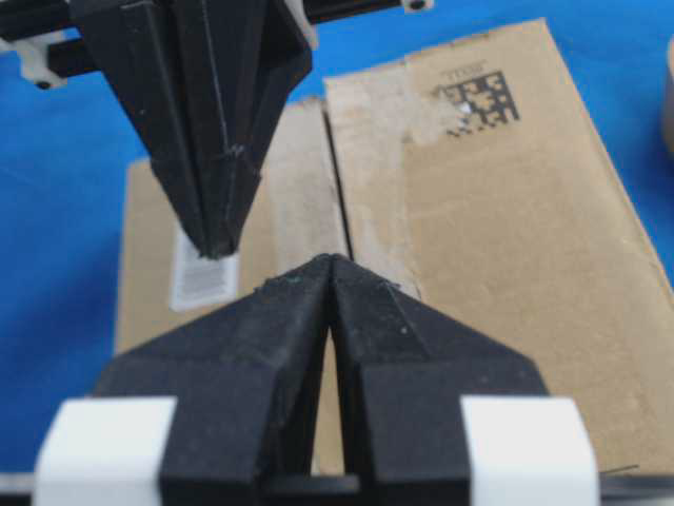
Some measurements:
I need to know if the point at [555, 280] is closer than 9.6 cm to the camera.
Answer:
no
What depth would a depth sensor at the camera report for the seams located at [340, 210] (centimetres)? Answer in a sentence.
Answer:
The camera's distance to the seams located at [340, 210] comes out to 27.6 cm.
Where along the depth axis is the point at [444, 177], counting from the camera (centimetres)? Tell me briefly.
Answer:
The depth at the point at [444, 177] is 26.4 cm.
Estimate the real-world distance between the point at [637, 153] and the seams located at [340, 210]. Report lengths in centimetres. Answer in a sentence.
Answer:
As the crow flies, the point at [637, 153] to the seams located at [340, 210] is 18.6 cm.
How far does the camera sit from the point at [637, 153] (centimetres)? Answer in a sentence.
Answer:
As far as I can tell, the point at [637, 153] is 36.0 cm from the camera.
